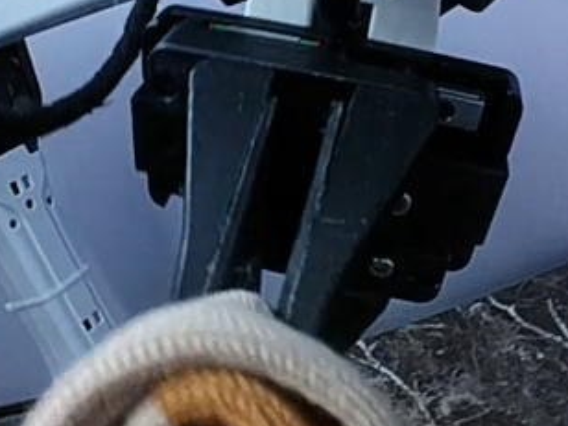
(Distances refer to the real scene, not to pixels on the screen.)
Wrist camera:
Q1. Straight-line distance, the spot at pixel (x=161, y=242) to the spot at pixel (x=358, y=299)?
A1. roughly 52.1 cm

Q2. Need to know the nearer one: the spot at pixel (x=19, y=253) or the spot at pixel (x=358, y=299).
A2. the spot at pixel (x=358, y=299)

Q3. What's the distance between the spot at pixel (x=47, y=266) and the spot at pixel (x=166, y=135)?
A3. roughly 29.2 cm

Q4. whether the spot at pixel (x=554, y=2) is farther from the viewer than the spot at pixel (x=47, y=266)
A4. yes

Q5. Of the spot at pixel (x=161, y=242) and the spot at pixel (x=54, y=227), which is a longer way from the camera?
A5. the spot at pixel (x=161, y=242)

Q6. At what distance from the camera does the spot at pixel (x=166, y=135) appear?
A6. roughly 14.4 cm

